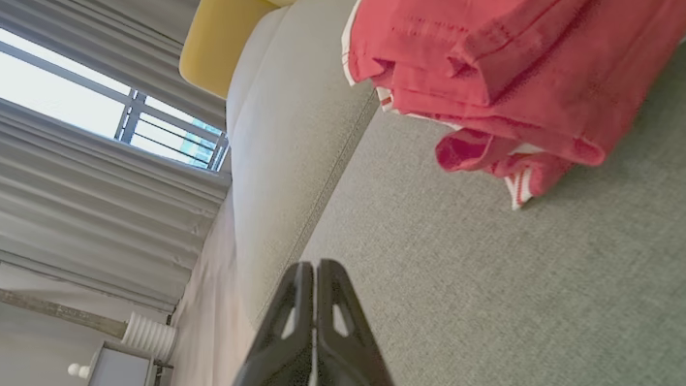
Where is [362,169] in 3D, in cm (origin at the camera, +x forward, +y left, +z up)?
(38.0, -1.5, 1.8)

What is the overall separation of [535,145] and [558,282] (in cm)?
4.8

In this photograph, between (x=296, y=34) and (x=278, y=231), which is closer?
(x=278, y=231)

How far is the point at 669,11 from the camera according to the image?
0.484ft

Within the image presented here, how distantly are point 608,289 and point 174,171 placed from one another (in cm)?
380.8

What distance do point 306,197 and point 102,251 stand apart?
370.4 cm

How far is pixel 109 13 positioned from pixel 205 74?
1154mm

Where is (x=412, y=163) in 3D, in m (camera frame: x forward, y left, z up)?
(0.293, -0.041, 0.017)

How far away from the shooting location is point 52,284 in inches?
140.54

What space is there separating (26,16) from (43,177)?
113.6cm

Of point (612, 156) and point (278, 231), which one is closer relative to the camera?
point (612, 156)

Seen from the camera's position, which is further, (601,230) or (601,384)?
(601,230)

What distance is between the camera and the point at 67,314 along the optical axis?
3.146 metres

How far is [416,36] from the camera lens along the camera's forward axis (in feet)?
0.639

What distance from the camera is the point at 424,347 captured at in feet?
0.688

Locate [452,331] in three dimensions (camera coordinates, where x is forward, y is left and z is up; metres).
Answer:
(0.199, -0.046, -0.058)

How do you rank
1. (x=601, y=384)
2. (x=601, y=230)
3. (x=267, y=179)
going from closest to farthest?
(x=601, y=384), (x=601, y=230), (x=267, y=179)

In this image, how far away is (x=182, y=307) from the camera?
356.9cm

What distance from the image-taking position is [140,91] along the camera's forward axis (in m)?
3.496

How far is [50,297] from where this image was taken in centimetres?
335.4

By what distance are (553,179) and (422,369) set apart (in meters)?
0.096

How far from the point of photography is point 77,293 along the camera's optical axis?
3.574 meters

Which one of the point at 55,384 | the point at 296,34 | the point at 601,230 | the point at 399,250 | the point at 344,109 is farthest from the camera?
the point at 55,384
